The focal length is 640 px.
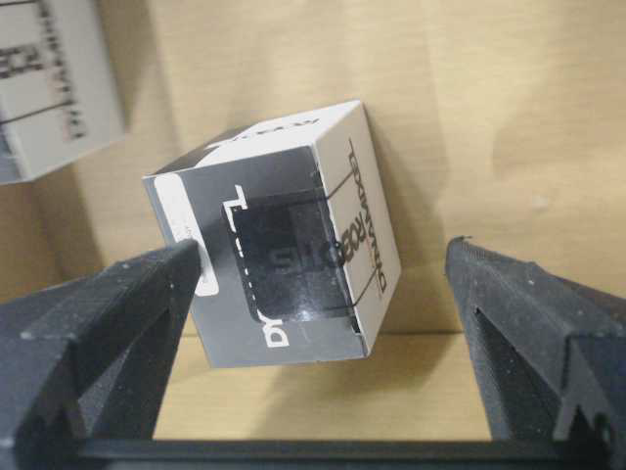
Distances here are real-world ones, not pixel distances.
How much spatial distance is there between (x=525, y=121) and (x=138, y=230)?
0.13 m

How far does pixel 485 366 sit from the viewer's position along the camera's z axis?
13.3cm

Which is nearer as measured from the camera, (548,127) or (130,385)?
(130,385)

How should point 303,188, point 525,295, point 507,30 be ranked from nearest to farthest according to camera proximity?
point 525,295 < point 303,188 < point 507,30

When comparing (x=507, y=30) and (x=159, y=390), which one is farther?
(x=507, y=30)

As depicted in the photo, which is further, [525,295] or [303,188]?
[303,188]

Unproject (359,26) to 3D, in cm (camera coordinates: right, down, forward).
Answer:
(1.4, -5.9, 17.3)

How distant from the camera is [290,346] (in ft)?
0.52

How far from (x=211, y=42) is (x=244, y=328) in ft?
0.28

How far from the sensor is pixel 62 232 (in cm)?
22.8

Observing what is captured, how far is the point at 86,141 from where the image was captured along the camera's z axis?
0.680 feet

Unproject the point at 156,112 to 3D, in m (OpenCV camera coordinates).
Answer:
(-0.048, -0.041, 0.199)

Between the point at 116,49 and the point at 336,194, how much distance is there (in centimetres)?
9.4

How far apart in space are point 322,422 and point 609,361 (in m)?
0.10

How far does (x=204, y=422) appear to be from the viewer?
0.18 metres

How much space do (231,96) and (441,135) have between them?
6.3 centimetres

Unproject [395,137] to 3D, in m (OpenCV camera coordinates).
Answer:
(0.025, -0.030, 0.183)

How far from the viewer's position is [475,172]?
0.597ft

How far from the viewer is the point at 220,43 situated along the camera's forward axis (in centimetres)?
18.5

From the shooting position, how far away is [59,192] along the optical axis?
220mm

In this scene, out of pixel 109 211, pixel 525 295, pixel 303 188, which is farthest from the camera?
pixel 109 211

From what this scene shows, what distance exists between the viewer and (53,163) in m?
0.20
